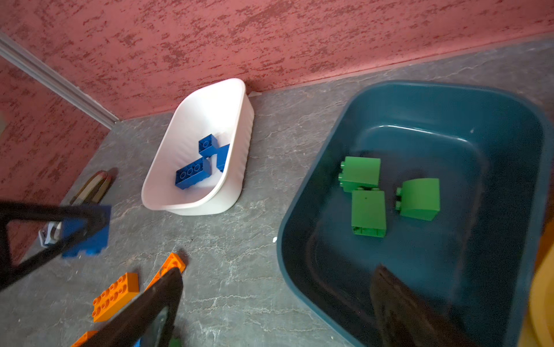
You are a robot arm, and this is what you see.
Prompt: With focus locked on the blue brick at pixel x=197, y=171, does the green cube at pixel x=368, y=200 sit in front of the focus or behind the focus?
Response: in front of the focus

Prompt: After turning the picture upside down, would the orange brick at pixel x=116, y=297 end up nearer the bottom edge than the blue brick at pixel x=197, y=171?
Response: no

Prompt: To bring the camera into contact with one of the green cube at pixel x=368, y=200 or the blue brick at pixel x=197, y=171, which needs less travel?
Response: the green cube

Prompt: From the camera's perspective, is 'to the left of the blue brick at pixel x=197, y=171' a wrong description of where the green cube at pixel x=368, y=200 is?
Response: yes

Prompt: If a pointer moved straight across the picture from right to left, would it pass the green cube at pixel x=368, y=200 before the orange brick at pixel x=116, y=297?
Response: yes

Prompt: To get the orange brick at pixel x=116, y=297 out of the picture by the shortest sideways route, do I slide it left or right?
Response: left

